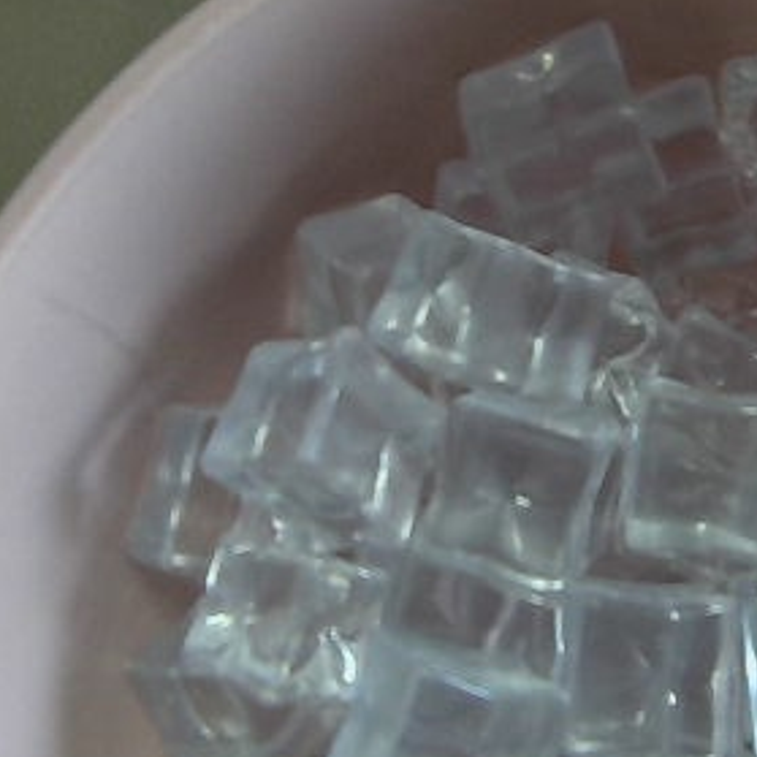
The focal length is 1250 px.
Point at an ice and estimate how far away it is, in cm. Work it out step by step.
Location: (720, 465)
Endpoints: (707, 562), (732, 398)
Span in the image = √((732 − 707)² + (562 − 398)²) = 166 px
Physical span ≈ 2.3 cm
Depth = focal length × physical span / span in the image = 1250 × 2.3 / 166 = 17.3 cm
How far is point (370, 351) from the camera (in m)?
0.17
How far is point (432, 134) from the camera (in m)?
0.19
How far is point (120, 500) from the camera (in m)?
0.18
